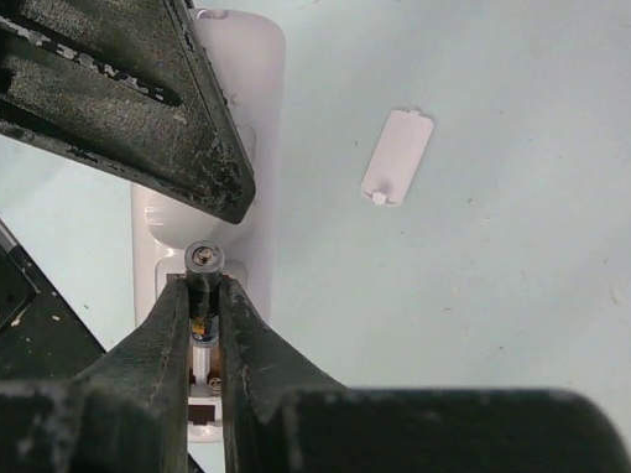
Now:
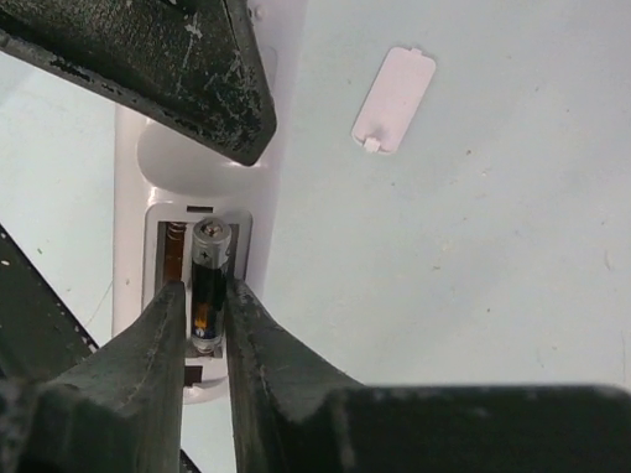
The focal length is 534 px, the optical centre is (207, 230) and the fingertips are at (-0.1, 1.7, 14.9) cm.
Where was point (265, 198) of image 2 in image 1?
[260, 249]
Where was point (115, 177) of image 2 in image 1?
[133, 238]
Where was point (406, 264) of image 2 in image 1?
[418, 306]
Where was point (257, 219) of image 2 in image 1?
[255, 267]
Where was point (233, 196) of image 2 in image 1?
[230, 249]
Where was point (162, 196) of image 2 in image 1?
[168, 251]
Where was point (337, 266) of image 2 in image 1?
[353, 310]
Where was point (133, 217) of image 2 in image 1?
[147, 271]
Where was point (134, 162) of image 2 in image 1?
[144, 225]
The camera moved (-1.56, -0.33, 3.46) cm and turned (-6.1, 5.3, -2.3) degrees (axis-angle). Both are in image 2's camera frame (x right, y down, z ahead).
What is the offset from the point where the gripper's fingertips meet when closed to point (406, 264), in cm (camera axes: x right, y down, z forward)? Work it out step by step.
In image 1: (418, 306)
Lens distortion: small
With the camera's turn undone = (418, 306) rotated by (6.1, -5.3, 2.3) degrees = (359, 254)
Disparity in x = 359 - 406 = -47 px
Pixels from centre = 359 - 207 = 152 px
Depth = (focal length * move right - pixels from centre * move ahead) / disparity = (534 * (-1.56) - 152 * 3.46) / (-47) = (-833.04 - 525.92) / (-47) = -1358.96 / (-47) = 28.9 cm
Right of the camera = (x - centre x) * depth / focal length = (406 - 207) * 28.9 / 534 = 10.8 cm
Down from the camera = (y - centre y) * depth / focal length = (264 - 230) * 28.9 / 534 = 1.8 cm
From the fingertips = (right, down, depth) - fingertips = (10.8, 1.8, 28.9) - (-0.1, 1.7, 14.9) = (10.9, 0.1, 14.0) cm
Would the fingertips close on that exact spot? no
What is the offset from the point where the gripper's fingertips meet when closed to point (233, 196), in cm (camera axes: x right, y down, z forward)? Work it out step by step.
In image 1: (230, 249)
Lens distortion: small
With the camera's turn undone = (230, 249) rotated by (6.1, -5.3, 2.3) degrees = (181, 192)
Disparity in x = 181 - 233 = -52 px
Pixels from centre = 181 - 207 = -26 px
Depth = (focal length * move right - pixels from centre * move ahead) / disparity = (534 * (-1.56) - (-26) * 3.46) / (-52) = (-833.04 - (-89.96)) / (-52) = -743.08 / (-52) = 14.3 cm
Right of the camera = (x - centre x) * depth / focal length = (233 - 207) * 14.3 / 534 = 0.7 cm
Down from the camera = (y - centre y) * depth / focal length = (196 - 230) * 14.3 / 534 = -0.9 cm
From the fingertips = (right, down, depth) - fingertips = (0.7, -0.9, 14.3) - (-0.1, 1.7, 14.9) = (0.8, -2.6, -0.6) cm
Would the fingertips close on that exact spot? no
